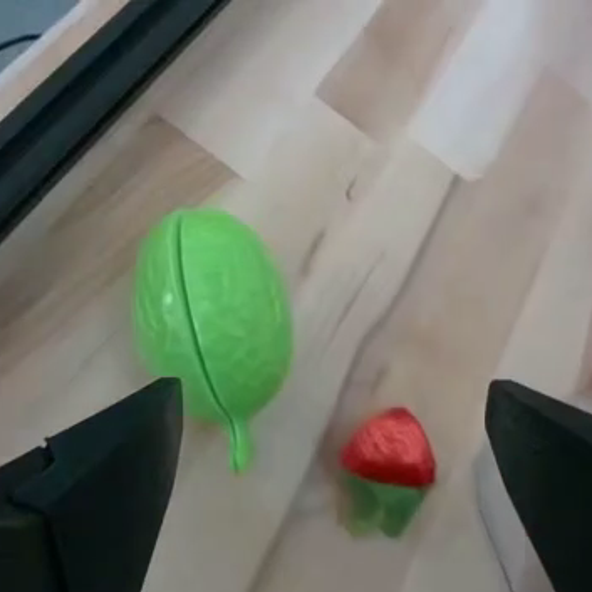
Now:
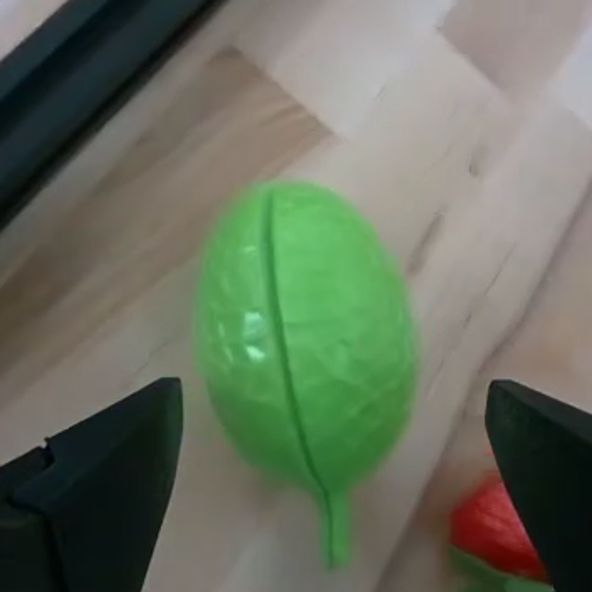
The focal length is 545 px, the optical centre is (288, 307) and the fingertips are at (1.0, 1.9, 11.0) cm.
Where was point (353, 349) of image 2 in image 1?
[238, 312]
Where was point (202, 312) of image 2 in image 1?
[136, 298]
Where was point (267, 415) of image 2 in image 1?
[181, 359]
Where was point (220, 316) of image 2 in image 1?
[147, 297]
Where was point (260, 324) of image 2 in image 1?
[173, 299]
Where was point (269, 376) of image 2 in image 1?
[180, 333]
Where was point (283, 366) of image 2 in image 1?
[190, 327]
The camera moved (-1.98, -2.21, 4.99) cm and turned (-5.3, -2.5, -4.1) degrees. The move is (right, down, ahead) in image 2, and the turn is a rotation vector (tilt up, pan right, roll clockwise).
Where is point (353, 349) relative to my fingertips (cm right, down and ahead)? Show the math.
In image 1: (238, 312)
Lens distortion: small
Corrected for the turn = (238, 312) rotated by (5.3, 2.5, 4.1) degrees = (263, 259)
Parallax in x = 263 - 353 = -90 px
Pixels from centre = 263 - 288 = -25 px
Depth = (focal length * move right - pixels from centre * move ahead) / parallax = (545 * (-1.98) - (-25) * 4.99) / (-90) = (-1079.1 - (-124.75)) / (-90) = -954.35 / (-90) = 10.6 cm
Right of the camera = (x - centre x) * depth / focal length = (353 - 288) * 10.6 / 545 = 1.3 cm
Down from the camera = (y - centre y) * depth / focal length = (349 - 307) * 10.6 / 545 = 0.8 cm
From the fingertips = (right, down, depth) - fingertips = (1.3, 0.8, 10.6) - (1.0, 1.9, 11.0) = (0.3, -1.1, -0.4) cm
Would the fingertips close on that exact spot? maybe
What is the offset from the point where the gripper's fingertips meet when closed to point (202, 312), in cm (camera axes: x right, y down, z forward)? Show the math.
In image 1: (136, 298)
Lens distortion: small
Corrected for the turn = (136, 298) rotated by (5.3, 2.5, 4.1) degrees = (163, 238)
Parallax in y = 238 - 312 = -74 px
Pixels from centre = 238 - 307 = -69 px
Depth = (focal length * move down - pixels from centre * move ahead) / parallax = (545 * (-2.21) - (-69) * 4.99) / (-74) = (-1204.45 - (-344.31)) / (-74) = -860.14 / (-74) = 11.6 cm
Right of the camera = (x - centre x) * depth / focal length = (202 - 288) * 11.6 / 545 = -1.8 cm
Down from the camera = (y - centre y) * depth / focal length = (312 - 307) * 11.6 / 545 = 0.1 cm
From the fingertips = (right, down, depth) - fingertips = (-1.8, 0.1, 11.6) - (1.0, 1.9, 11.0) = (-2.8, -1.8, 0.6) cm
Would the fingertips close on that exact spot? maybe
